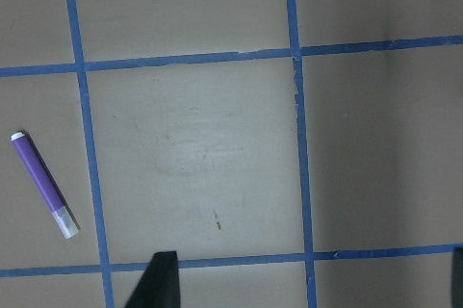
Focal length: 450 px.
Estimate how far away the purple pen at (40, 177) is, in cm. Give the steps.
Physical size ≈ 13.3 cm
Edges: (16, 133), (72, 235)
Size in the image = √((72 - 16)² + (235 - 133)²) = 116 px
Distance = focal length · physical size / size in the image = 450 · 13.3 / 116 = 51.6 cm
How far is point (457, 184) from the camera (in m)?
0.508
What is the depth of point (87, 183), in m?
0.517
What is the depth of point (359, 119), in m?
0.500
